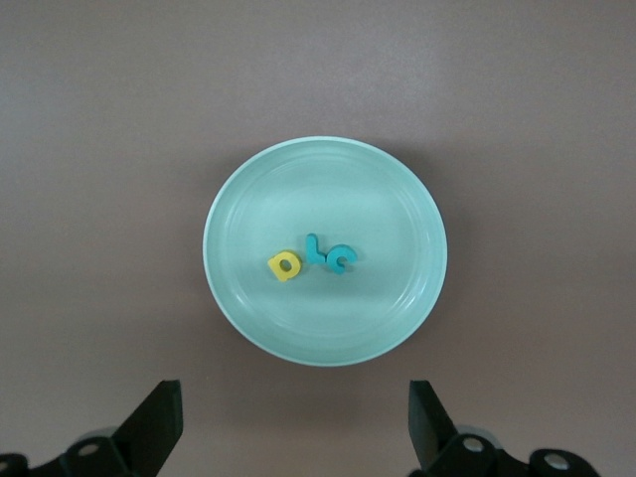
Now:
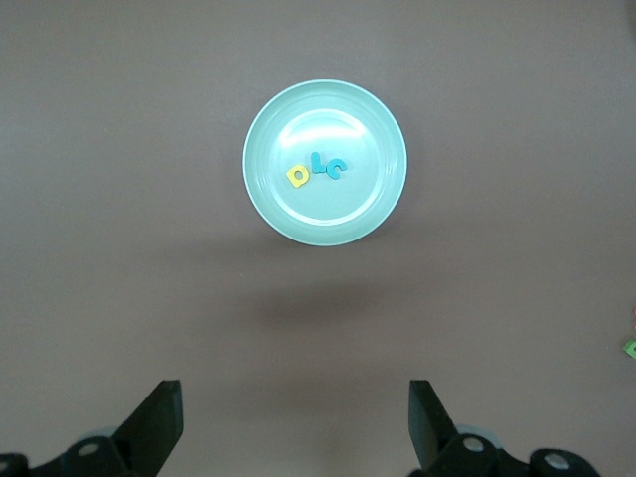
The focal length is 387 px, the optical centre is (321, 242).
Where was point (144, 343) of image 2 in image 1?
hidden
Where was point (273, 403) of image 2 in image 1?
out of view
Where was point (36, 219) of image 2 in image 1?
out of view
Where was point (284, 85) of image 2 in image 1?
[269, 132]
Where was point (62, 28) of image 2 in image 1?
out of view
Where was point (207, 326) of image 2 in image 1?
hidden
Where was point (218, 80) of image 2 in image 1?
[169, 120]
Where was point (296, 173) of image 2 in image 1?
[282, 262]
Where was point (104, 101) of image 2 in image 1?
[7, 143]
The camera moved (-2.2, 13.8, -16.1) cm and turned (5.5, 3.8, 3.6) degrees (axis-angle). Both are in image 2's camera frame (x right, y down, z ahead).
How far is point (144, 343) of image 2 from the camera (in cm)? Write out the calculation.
Match in image 1: hidden, so can't triangulate
Depth ≈ 53.2 cm
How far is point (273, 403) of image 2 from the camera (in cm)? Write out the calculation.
Match in image 1: out of view, so can't triangulate
Depth ≈ 55.5 cm
